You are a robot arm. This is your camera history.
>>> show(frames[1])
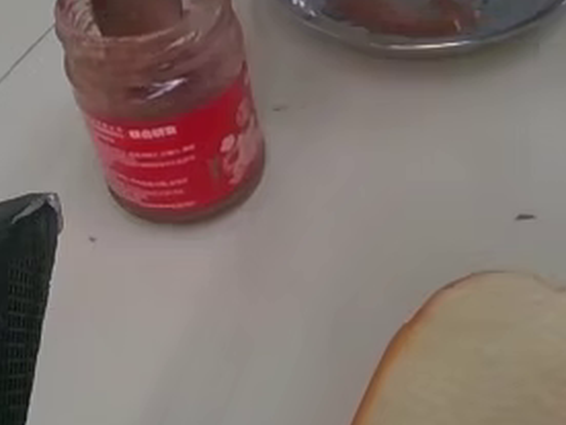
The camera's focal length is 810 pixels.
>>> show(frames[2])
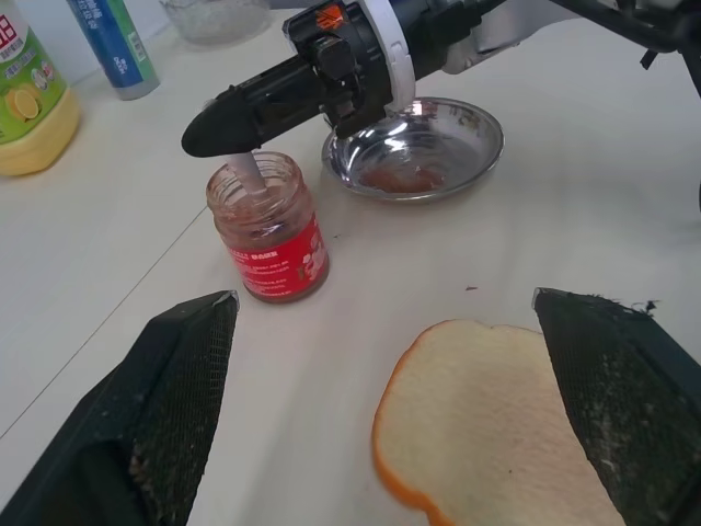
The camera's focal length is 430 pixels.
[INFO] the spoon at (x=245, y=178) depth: 8.9 inches.
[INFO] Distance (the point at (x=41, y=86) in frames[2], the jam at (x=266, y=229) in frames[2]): 15.1 inches.
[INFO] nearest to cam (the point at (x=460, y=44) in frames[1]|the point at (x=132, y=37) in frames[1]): The point at (x=132, y=37) in frames[1].
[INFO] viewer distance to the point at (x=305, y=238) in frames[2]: 9.5 inches.
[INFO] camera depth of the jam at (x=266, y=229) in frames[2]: 8.9 inches.
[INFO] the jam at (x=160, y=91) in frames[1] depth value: 9.0 inches.
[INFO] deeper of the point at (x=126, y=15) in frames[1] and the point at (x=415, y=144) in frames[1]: The point at (x=415, y=144) in frames[1].
